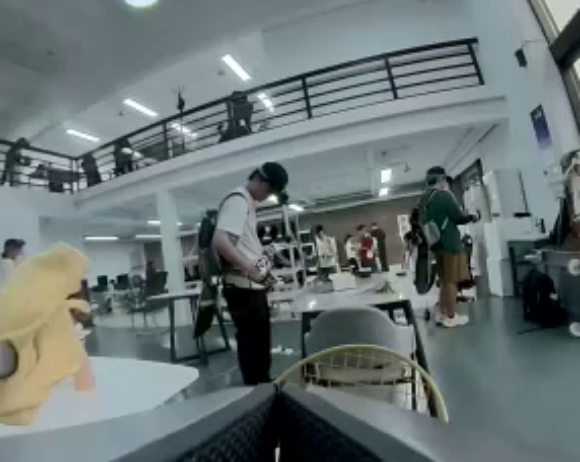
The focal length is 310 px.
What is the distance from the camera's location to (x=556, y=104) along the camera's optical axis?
2.503m

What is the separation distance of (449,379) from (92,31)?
23.727 ft

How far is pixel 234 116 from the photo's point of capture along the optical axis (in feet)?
15.410

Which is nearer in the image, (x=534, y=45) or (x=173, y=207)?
(x=534, y=45)

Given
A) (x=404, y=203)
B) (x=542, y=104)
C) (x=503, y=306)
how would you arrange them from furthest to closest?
1. (x=404, y=203)
2. (x=503, y=306)
3. (x=542, y=104)

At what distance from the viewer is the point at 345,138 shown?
408.3cm

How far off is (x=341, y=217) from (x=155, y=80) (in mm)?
5005

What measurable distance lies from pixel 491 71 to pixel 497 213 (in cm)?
206.1

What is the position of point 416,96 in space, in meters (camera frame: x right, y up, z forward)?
(1.739, 1.837, 3.795)

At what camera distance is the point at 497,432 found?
3.926ft

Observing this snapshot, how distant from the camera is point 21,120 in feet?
19.282

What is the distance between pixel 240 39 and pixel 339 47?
187.9cm

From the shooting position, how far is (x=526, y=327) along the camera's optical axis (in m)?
2.458

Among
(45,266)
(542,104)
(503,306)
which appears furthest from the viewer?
(503,306)

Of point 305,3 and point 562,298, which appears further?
point 305,3

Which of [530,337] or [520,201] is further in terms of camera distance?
[520,201]

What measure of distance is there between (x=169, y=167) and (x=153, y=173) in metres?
0.334

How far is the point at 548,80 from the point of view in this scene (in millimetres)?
2522

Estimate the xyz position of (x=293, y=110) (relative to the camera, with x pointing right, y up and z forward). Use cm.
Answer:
(5.2, 189.9, 459.1)

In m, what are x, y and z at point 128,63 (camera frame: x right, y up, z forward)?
(-3.223, 3.360, 5.201)

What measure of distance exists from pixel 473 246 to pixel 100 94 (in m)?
8.004

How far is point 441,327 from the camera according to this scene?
3.139 metres

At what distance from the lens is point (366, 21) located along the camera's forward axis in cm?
431.5
